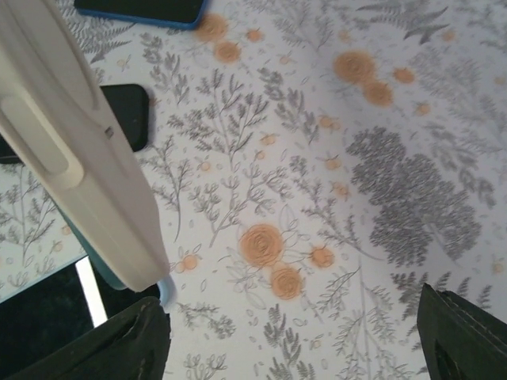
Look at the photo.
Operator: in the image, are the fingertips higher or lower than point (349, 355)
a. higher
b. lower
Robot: a
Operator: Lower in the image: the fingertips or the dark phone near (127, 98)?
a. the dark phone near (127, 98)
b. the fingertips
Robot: b
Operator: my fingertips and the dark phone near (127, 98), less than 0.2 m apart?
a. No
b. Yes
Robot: a
